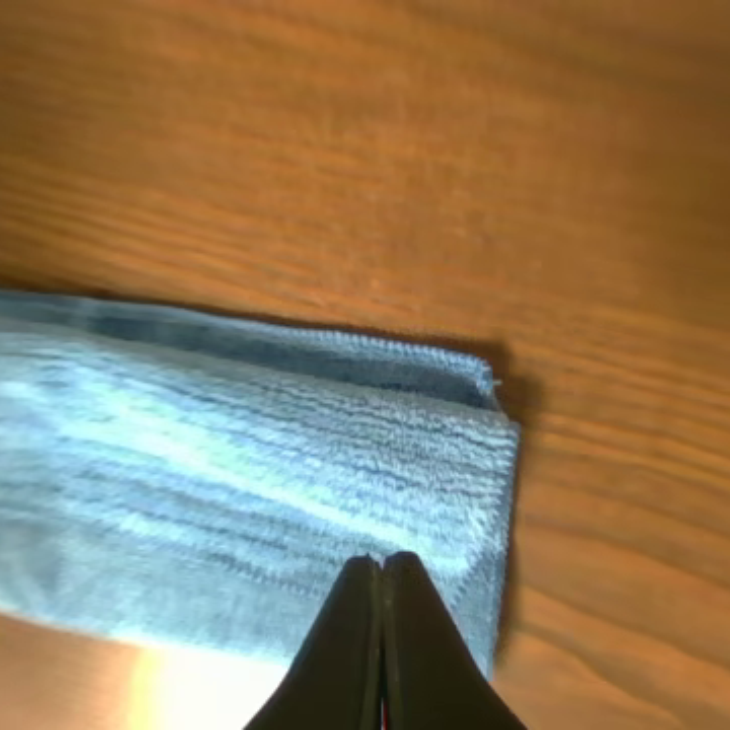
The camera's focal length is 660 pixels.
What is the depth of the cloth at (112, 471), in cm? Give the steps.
True size ≈ 12.4 cm
Opposite edges: (92, 633), (133, 305)
Size in pixels = √((133 − 92)² + (633 − 305)²) = 331 px
Distance = focal length × true size ÷ size in pixels = 660 × 12.4 ÷ 331 = 24.7 cm
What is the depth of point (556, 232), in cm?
21.4
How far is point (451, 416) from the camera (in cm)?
21.6
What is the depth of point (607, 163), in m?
0.210
